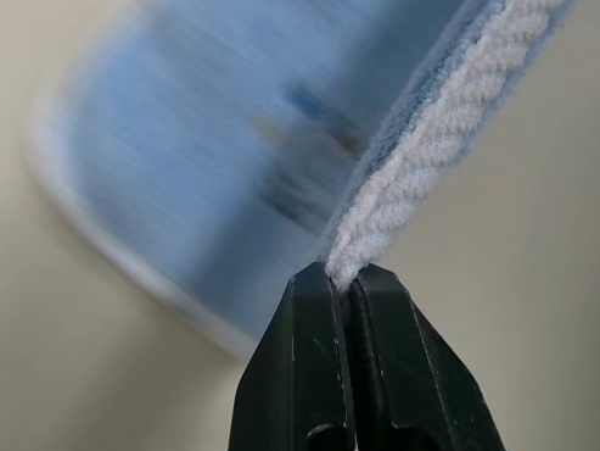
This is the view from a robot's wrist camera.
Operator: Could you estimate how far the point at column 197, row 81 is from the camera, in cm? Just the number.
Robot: 19
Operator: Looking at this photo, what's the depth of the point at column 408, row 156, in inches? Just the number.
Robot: 3
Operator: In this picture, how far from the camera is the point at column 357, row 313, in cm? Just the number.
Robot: 8
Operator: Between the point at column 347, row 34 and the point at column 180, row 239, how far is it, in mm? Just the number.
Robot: 101
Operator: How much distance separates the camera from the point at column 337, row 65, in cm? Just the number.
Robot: 19
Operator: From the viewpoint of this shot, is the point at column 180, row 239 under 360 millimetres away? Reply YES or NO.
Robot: YES
